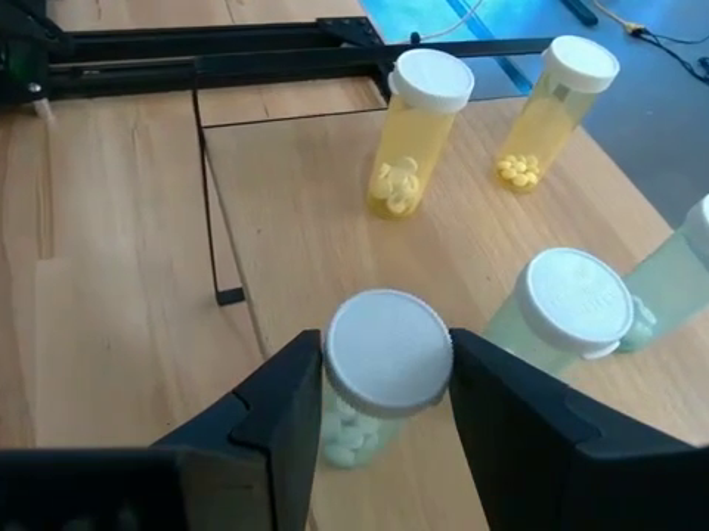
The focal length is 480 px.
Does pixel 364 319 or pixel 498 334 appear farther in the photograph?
pixel 498 334

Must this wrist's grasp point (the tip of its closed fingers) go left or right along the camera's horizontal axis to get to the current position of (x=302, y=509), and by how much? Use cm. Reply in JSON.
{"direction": "left", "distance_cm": 1.8}

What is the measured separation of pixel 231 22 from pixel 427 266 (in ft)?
1.487

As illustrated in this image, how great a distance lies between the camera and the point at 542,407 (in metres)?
0.069

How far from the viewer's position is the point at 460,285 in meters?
0.184

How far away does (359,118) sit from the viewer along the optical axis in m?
0.229

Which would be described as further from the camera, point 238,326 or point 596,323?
point 238,326

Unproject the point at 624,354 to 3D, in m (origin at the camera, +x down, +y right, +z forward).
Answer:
(0.033, 0.100, 0.179)

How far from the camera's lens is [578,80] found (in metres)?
0.174

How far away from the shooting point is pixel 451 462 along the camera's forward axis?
5.72 inches

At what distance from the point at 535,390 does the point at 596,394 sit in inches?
4.37

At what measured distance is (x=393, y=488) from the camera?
0.454ft

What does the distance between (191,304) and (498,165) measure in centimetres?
21.5

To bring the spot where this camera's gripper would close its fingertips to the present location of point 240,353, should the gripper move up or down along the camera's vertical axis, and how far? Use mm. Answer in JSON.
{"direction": "down", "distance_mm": 38}

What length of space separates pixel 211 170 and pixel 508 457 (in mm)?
164

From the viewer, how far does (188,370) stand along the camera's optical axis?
0.965 ft

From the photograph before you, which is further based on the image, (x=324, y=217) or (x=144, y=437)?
(x=144, y=437)

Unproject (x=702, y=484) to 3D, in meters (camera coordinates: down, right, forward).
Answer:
(0.018, 0.029, 0.040)

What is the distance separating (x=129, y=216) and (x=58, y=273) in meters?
0.064

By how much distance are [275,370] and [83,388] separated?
0.250 meters

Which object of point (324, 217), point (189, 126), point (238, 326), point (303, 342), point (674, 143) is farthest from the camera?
point (674, 143)

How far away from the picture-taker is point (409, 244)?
0.191 meters

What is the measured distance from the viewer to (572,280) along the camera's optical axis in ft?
0.376

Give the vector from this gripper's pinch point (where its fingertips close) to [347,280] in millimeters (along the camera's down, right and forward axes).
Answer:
(-13, -11, 67)

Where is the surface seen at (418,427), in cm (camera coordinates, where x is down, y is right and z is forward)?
(5.1, 2.0, 15.0)

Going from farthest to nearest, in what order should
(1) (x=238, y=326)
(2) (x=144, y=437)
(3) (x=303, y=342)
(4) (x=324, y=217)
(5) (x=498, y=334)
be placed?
(1) (x=238, y=326), (2) (x=144, y=437), (4) (x=324, y=217), (5) (x=498, y=334), (3) (x=303, y=342)

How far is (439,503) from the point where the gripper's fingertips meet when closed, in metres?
0.060
